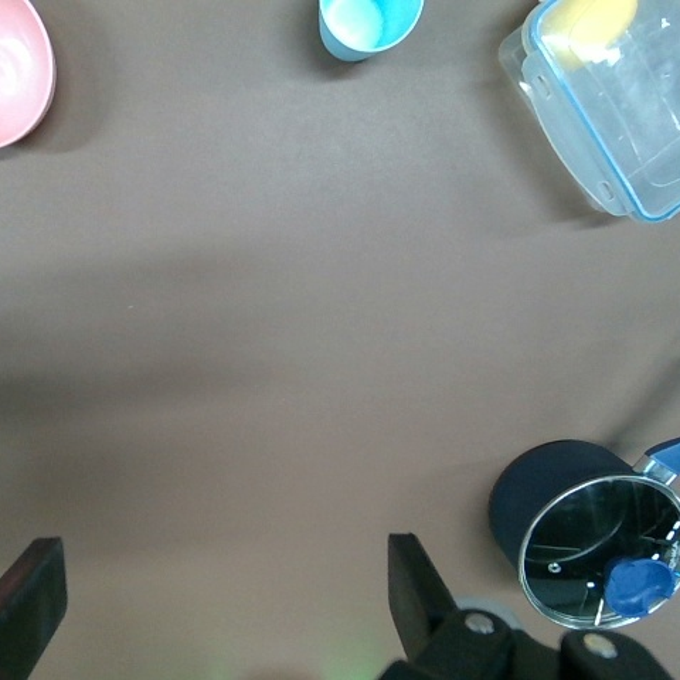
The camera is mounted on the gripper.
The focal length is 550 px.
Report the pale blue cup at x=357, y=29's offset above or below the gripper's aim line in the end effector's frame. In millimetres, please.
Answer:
up: 289 mm
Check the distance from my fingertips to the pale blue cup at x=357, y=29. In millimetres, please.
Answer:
450 mm
